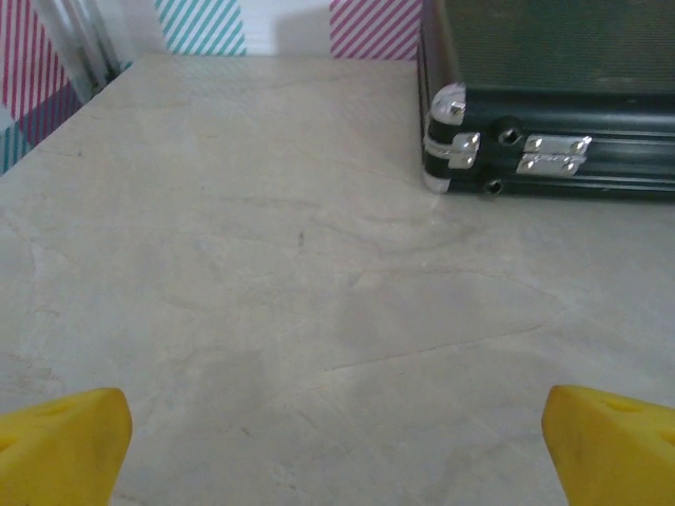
Tell me the distance between the camera and the surface at (657, 90).
A) 5 inches
B) 8 inches
B
Tell me the distance between the camera and the surface at (447, 219).
A) 2 inches
B) 6 inches
C) 10 inches
D) 3 inches
C
Tell me the distance between the camera and the surface at (89, 151).
A) 12 inches
B) 6 inches
A
Tell me the distance between the camera and the surface at (392, 95).
A) 110 inches
B) 28 inches
C) 55 inches
D) 14 inches
D
Tell me the distance between the camera and the surface at (275, 307).
A) 13 inches
B) 3 inches
C) 5 inches
D) 8 inches
D
Tell me the distance between the camera and the surface at (536, 342).
A) 7 inches
B) 4 inches
A
